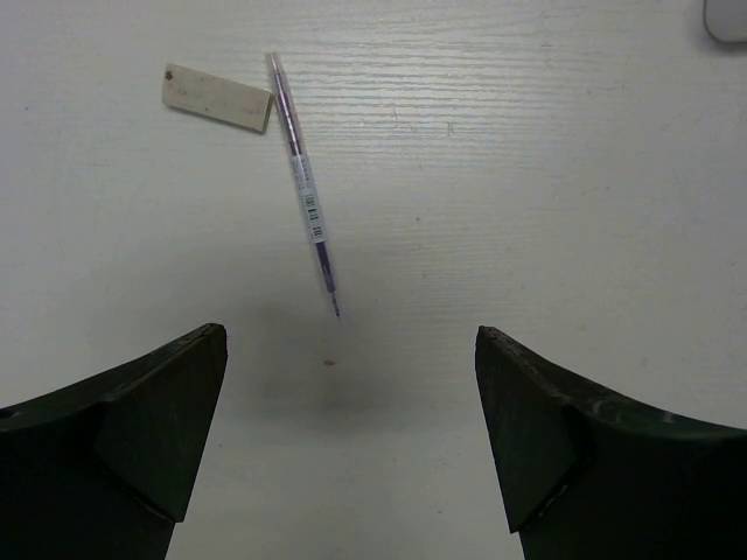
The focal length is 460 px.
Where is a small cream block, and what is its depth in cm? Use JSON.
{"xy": [190, 90], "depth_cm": 23.3}
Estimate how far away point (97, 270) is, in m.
0.262
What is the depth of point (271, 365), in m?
0.279
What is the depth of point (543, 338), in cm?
28.3
